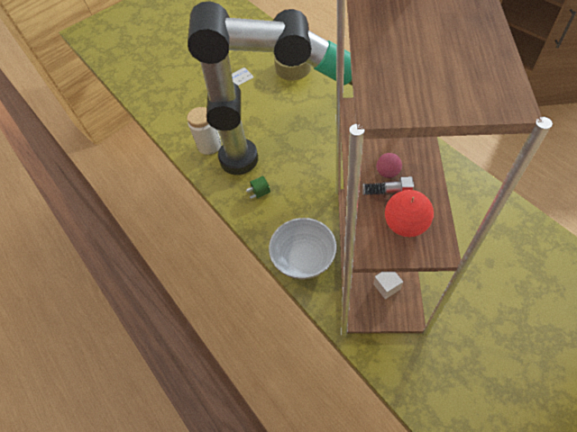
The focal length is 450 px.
Less than 210 centimetres from the camera: is that where the bowl seen at column 302, row 248 is? (yes/no)

Yes

Less than 200 centimetres from the camera: is that where the charger seen at column 259, row 187 is? (yes/no)

Yes

Less than 40 centimetres from the camera: is that where the bolt seen at column 389, row 187 is? (yes/no)

No

Less than 70 centimetres from the camera: is that where the jar seen at column 203, row 131 is? (yes/no)

No

Less than 400 centimetres from the camera: is that where the spot at column 286, row 301 is? (yes/no)

Yes

